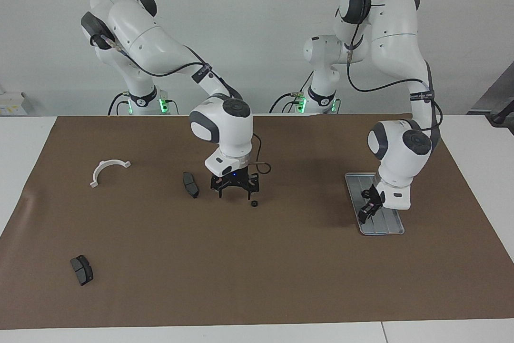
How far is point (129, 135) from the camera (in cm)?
117.1
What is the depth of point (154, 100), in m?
1.32
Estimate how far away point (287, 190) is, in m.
1.03
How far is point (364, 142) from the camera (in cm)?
116.1
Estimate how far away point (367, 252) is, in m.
0.90
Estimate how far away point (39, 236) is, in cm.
91.2
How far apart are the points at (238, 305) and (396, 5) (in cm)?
87.3
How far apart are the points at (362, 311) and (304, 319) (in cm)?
16.4
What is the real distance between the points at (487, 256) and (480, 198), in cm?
22.4
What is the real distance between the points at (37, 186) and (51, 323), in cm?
47.0
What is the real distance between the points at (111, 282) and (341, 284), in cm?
65.9
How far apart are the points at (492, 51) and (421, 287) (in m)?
1.74
